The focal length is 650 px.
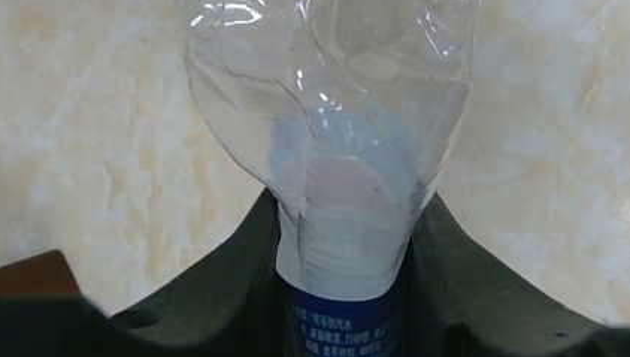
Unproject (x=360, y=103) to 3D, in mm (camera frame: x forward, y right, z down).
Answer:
(93, 7, -11)

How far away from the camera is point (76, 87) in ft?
1.268

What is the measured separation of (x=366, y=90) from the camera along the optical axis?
0.093 m

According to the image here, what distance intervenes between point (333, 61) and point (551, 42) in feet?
0.723

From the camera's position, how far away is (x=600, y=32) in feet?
0.893

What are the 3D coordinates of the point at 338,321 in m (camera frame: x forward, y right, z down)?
(0.105, 0.004, 0.022)

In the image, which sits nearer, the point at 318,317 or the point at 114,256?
the point at 318,317

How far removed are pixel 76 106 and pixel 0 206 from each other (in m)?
0.083

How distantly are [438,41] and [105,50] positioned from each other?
1.048 ft

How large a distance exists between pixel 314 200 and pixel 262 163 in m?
0.010

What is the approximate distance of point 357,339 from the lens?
0.349 ft

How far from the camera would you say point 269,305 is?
0.083 meters

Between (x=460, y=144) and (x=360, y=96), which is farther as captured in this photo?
(x=460, y=144)

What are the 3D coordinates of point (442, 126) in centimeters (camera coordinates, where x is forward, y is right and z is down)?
(10.0, 2.0, -0.8)

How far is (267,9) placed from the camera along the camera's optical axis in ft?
0.302

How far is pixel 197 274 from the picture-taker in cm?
9.5

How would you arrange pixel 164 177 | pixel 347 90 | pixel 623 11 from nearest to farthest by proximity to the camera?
pixel 347 90, pixel 623 11, pixel 164 177

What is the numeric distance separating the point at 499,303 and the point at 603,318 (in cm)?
22.4

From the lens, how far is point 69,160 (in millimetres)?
389

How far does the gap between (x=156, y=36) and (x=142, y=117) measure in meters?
0.046

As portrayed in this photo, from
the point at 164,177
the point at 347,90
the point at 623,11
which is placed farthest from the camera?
the point at 164,177

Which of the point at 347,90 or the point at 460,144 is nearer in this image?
the point at 347,90

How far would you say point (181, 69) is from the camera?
14.05 inches
